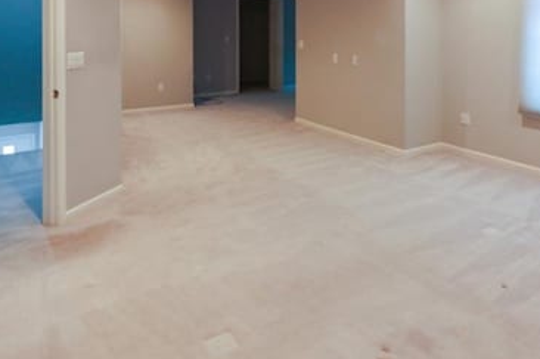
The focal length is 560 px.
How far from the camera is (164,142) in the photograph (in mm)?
6916

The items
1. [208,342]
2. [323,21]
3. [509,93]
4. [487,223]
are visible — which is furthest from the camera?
[323,21]

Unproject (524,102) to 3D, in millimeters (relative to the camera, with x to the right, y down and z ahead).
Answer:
(2473, -745, 5201)

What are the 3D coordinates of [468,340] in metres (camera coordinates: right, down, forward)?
(0.89, 0.72, 2.45)

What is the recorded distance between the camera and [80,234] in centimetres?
394

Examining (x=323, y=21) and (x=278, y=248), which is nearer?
(x=278, y=248)

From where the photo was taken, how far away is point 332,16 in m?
7.00

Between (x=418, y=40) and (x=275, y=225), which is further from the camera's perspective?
(x=418, y=40)

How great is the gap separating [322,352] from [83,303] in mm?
1273

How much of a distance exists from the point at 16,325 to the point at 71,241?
1.12 metres

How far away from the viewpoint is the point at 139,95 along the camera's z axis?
9.34 meters

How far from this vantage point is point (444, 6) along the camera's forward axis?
5991 mm

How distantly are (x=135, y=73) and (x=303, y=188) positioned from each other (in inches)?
208

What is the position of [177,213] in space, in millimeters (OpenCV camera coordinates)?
(-683, 253, 4302)

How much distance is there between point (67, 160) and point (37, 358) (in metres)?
2.04

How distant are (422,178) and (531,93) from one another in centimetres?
132

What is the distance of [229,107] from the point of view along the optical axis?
9.87 metres

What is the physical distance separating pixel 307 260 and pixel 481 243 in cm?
118

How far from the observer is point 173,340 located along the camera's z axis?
254 centimetres

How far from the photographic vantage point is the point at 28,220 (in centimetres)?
422

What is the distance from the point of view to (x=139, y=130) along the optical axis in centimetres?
771

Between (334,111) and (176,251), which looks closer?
(176,251)

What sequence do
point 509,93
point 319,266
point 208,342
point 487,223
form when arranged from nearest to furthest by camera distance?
point 208,342 < point 319,266 < point 487,223 < point 509,93
